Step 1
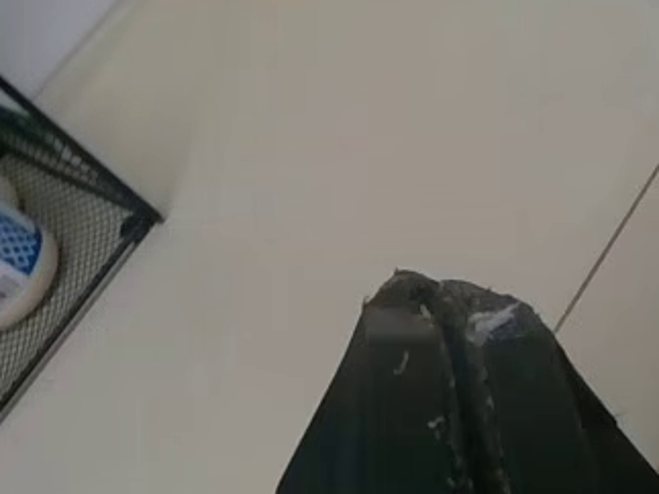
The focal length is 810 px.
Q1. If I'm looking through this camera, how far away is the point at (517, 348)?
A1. 72 mm

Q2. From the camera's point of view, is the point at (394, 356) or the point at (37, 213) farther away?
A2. The point at (37, 213)

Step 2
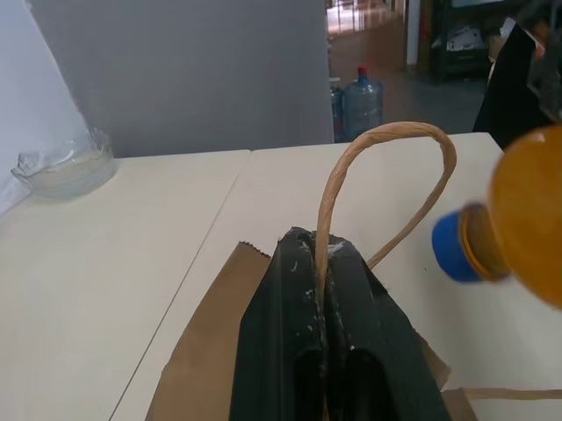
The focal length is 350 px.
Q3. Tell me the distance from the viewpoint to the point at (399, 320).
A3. 63 mm

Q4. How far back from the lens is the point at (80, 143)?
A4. 672 mm

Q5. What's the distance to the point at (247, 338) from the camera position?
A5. 62 mm

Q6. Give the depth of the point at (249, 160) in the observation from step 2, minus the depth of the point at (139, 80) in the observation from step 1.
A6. 130 mm

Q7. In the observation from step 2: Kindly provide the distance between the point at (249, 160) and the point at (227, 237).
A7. 206 mm

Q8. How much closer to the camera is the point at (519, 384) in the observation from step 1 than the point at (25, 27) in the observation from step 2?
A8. 530 mm

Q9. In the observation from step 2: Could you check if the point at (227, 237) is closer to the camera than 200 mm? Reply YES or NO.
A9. NO

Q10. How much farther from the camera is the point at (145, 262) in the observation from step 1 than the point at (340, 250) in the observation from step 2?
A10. 295 mm

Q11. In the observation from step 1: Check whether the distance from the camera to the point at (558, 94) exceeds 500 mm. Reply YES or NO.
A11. NO

